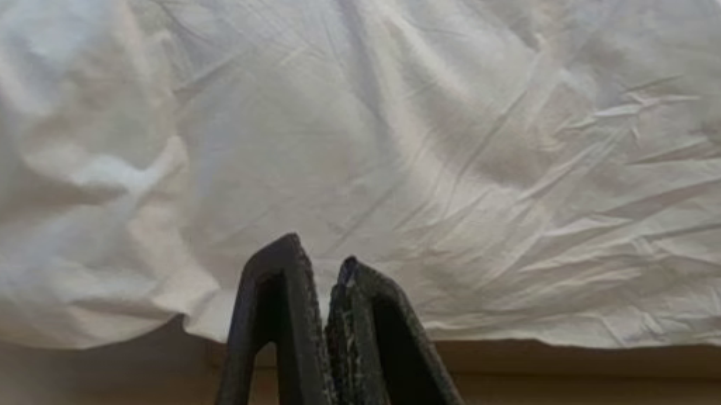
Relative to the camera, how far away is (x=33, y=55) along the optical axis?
72.1 cm

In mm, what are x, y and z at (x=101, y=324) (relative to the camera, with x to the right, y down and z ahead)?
(-224, 105, 771)

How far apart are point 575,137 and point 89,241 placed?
1.325 feet

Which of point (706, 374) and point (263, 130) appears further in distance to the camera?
point (706, 374)

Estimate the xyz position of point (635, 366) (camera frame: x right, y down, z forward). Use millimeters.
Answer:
(325, 197, 1109)

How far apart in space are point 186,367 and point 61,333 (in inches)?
11.99

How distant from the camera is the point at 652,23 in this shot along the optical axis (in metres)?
0.724

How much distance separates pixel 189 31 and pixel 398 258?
0.799ft

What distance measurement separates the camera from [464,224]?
0.761 meters

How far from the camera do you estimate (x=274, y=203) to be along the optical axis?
0.759 metres

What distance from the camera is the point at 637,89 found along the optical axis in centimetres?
74.0

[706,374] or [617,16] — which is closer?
[617,16]

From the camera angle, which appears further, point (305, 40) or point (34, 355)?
point (34, 355)

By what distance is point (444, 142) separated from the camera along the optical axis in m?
0.741

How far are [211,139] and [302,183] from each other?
0.082m

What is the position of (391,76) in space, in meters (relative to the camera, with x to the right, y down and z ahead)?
(0.022, -0.094, 0.725)

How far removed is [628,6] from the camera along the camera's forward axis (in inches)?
28.46

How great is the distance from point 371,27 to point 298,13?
0.056 m

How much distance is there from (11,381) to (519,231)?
626 mm

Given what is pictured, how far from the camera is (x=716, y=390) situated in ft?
3.575

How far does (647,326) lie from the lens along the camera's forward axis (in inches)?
32.95
